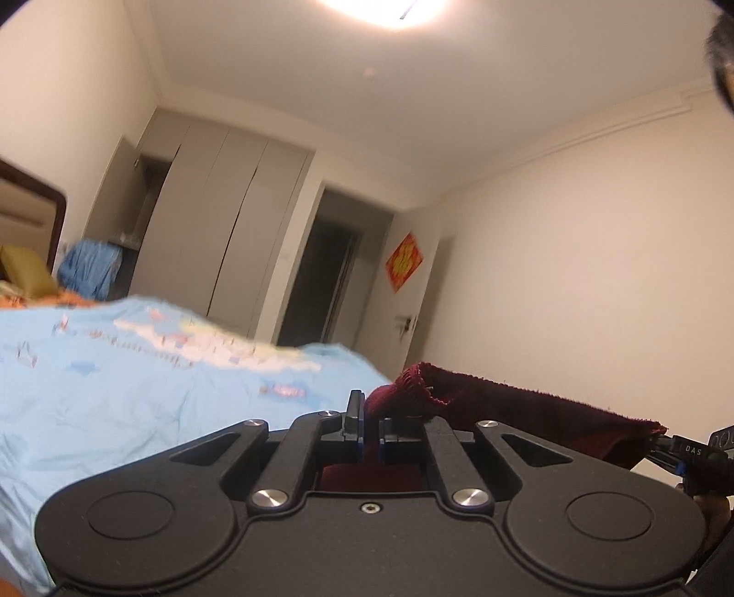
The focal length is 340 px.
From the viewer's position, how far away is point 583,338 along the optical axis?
5.460 feet

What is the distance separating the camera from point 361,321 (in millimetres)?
3673

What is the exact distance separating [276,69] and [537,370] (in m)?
3.04

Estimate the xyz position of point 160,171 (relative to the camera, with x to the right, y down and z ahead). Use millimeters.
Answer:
(-2248, -1528, 2903)

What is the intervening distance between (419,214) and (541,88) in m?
1.67

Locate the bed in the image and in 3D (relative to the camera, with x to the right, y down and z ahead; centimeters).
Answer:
[115,413], at (-51.7, 19.4, 52.7)

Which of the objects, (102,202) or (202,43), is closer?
(202,43)

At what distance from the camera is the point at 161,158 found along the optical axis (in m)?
2.68

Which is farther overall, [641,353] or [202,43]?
[202,43]

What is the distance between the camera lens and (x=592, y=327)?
162.5 centimetres

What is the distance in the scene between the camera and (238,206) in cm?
299.0

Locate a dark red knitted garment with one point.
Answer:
[528,413]

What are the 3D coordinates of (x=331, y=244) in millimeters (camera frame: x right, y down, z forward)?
(-608, -1044, 4940)

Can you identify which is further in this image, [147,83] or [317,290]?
[317,290]

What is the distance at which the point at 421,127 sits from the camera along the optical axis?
2.74m

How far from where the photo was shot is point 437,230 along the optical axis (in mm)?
2822

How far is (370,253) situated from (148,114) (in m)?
3.33

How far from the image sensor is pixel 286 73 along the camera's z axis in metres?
2.32

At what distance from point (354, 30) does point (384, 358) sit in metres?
2.65
